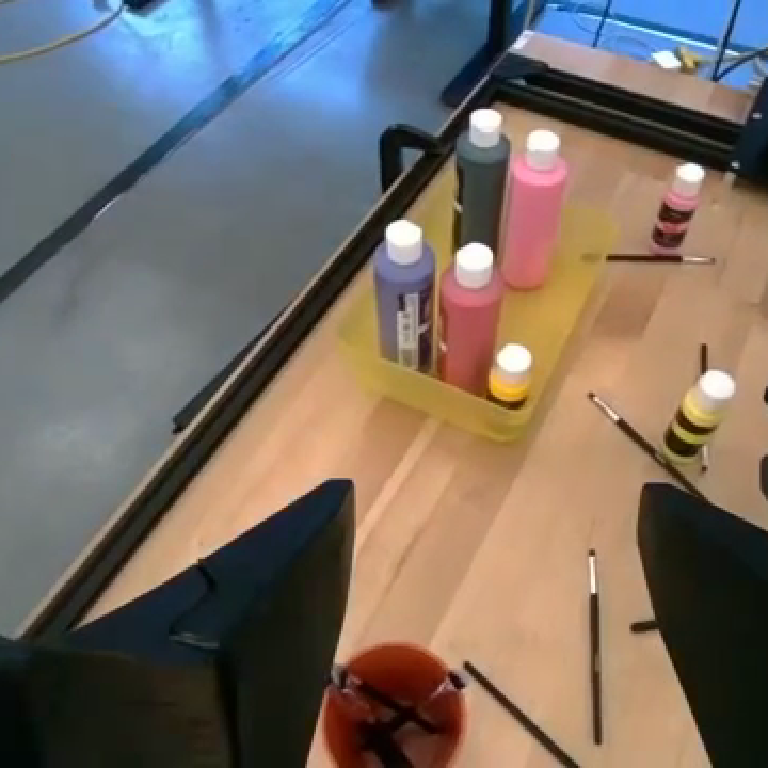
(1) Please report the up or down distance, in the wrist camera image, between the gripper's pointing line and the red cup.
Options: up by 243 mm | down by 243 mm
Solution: down by 243 mm
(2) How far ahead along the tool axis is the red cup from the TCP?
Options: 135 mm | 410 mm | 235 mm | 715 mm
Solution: 235 mm
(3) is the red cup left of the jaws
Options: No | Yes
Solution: Yes
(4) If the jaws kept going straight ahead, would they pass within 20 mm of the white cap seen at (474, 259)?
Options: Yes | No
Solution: No
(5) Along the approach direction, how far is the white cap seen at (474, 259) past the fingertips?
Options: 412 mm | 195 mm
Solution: 412 mm
